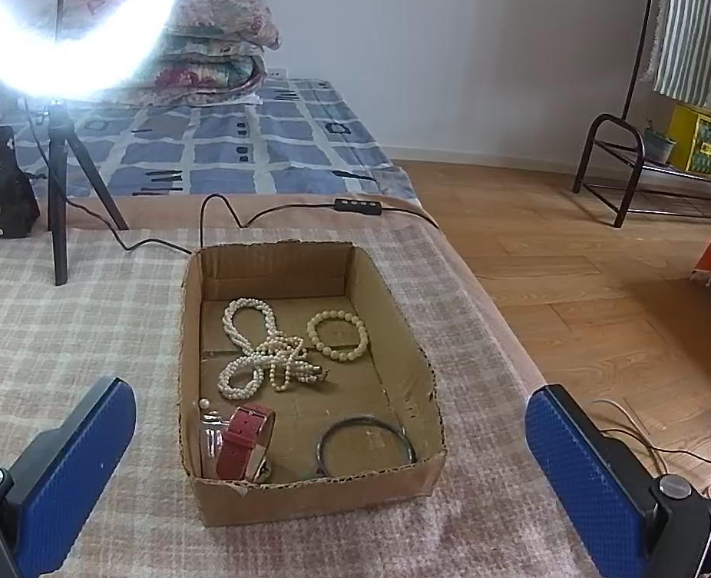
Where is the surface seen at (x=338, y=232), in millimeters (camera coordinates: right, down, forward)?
(-21, -73, 616)

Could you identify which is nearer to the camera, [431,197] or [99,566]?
[99,566]

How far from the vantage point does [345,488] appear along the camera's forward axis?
0.866ft

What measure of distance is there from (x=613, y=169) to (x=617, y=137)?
28.8cm

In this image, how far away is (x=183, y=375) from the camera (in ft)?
1.03

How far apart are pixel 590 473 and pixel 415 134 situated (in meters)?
1.87

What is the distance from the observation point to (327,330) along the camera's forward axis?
1.472 ft

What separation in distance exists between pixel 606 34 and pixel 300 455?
218.5 centimetres

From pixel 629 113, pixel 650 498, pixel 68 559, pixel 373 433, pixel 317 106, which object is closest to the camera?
pixel 650 498

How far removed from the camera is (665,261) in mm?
1453

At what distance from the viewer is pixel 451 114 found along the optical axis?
180.0 centimetres

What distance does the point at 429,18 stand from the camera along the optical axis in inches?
60.96

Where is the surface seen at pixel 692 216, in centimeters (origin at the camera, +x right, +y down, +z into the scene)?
(166.5, -30.6, 188.0)

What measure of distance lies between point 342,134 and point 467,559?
95.5 centimetres

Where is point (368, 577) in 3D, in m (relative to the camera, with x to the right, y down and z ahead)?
(0.011, 0.184, 0.261)

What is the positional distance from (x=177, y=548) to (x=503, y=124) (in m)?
1.97

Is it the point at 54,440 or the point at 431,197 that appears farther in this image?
the point at 431,197

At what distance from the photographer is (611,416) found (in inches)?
32.87

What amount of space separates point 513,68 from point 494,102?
16.8cm

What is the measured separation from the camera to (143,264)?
1.646 ft

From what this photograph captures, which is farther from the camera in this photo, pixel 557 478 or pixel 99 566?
pixel 99 566

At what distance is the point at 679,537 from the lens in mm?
54

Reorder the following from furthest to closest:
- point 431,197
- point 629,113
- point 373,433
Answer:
1. point 629,113
2. point 431,197
3. point 373,433
